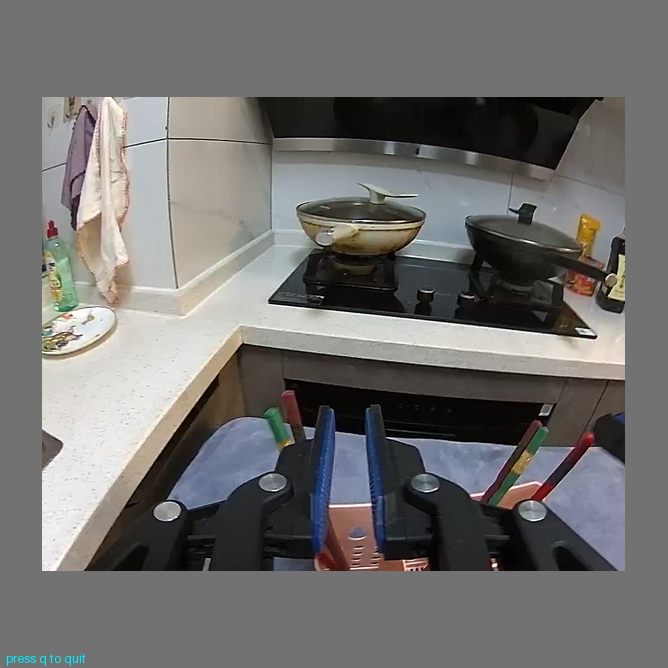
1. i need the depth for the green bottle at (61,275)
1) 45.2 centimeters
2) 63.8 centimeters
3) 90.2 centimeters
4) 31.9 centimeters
2
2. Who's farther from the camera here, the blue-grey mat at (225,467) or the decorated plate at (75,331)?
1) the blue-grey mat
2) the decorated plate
2
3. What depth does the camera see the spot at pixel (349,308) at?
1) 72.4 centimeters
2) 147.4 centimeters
1
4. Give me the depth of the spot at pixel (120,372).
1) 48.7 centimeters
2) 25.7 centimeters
1
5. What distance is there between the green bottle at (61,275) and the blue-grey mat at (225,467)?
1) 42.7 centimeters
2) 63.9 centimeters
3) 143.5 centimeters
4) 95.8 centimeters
2
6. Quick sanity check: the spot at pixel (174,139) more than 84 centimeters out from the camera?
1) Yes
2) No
2
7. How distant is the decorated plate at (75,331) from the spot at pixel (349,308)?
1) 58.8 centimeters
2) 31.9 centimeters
1
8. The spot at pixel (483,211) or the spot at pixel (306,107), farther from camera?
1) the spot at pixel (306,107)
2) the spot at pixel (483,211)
2
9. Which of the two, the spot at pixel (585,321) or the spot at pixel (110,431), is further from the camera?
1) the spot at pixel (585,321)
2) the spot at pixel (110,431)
1
